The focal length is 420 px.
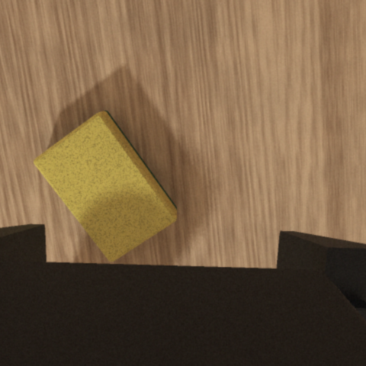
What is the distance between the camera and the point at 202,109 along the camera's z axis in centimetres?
29.5

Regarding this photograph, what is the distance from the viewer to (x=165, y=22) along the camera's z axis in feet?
0.925

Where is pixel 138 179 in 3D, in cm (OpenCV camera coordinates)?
(-3.0, -0.2, 28.0)

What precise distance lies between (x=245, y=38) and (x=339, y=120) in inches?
3.41

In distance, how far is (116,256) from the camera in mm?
293

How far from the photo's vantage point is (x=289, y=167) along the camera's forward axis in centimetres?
30.5

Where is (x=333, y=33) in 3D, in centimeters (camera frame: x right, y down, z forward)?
(10.0, -9.9, 28.4)

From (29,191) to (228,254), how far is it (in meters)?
0.158

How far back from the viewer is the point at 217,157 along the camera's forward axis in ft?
0.996

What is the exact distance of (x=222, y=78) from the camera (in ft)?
0.953

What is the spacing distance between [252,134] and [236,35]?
0.224 ft

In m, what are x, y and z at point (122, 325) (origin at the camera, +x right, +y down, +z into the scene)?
(-0.012, 0.029, 0.085)

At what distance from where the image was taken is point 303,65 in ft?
0.949

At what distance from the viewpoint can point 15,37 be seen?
0.929ft

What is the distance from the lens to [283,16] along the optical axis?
0.924 feet
